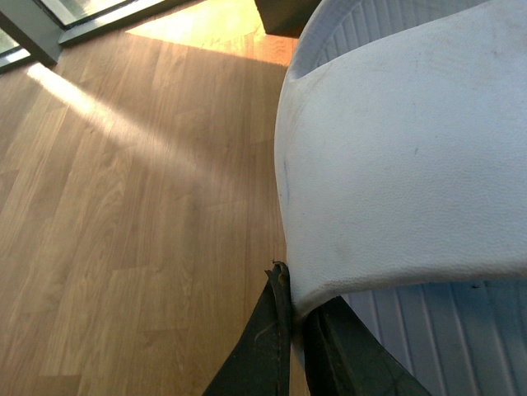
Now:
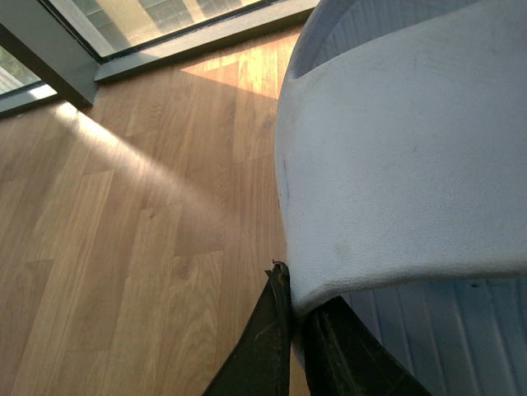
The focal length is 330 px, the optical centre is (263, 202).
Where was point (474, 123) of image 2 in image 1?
moved
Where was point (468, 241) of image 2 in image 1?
on the gripper
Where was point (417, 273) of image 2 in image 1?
on the gripper
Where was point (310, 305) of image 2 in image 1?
on the gripper
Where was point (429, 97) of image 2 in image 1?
moved
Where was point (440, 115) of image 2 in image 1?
moved
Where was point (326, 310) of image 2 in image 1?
on the gripper
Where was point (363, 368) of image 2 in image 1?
on the gripper
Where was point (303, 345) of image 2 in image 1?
on the gripper
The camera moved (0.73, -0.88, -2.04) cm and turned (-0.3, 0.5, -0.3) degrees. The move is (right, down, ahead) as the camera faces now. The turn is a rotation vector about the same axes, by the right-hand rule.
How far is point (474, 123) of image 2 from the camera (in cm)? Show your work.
Same point in image 1: it moved, so can't triangulate
Estimated depth ≈ 6.8 cm
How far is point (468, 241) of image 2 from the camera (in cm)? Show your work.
Same point in image 1: it moves with the camera, so can't triangulate
Estimated depth ≈ 6.0 cm
